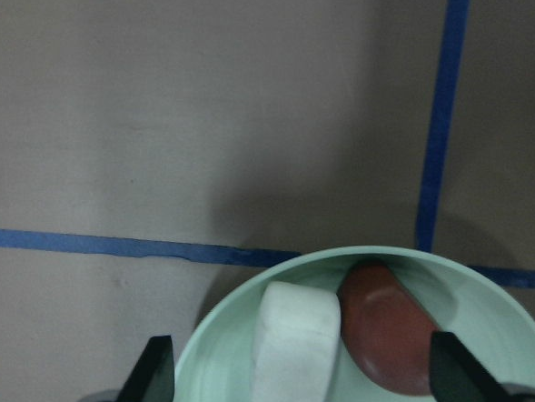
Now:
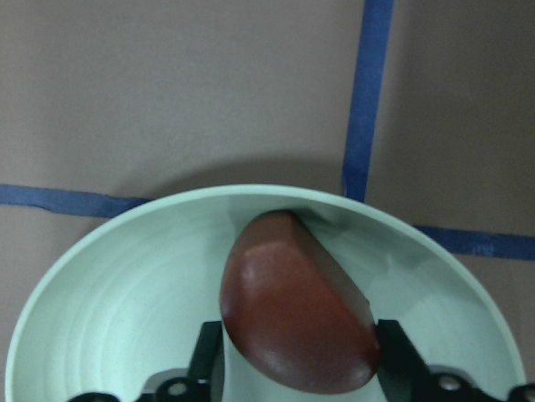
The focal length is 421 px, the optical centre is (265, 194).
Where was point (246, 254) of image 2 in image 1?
[364, 294]
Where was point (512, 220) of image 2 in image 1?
out of view
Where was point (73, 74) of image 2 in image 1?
[215, 159]
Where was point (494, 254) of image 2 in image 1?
[528, 285]
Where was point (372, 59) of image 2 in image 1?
[440, 147]
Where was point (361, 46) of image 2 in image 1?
[432, 139]
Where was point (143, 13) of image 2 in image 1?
[272, 116]
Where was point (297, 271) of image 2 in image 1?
[402, 306]
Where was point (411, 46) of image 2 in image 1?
[467, 139]
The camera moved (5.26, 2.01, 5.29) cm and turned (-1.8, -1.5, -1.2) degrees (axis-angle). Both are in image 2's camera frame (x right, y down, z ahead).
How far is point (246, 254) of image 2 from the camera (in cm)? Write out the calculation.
Match in image 1: (364, 294)
Lens distortion: small
Corrected for the turn = (364, 294) rotated by (1.8, 1.5, 1.2) degrees = (373, 283)
Shift in x = 373 - 246 = 127 px
Pixels from centre = 373 - 265 = 108 px
Depth = (focal length * move right - pixels from centre * move ahead) / shift = (421 * 5.26 - 108 * 5.29) / 127 = (2214.46 - 571.32) / 127 = 1643.14 / 127 = 12.9 cm
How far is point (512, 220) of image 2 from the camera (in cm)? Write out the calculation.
Match in image 1: out of view, so can't triangulate
Estimated depth: about 16.0 cm
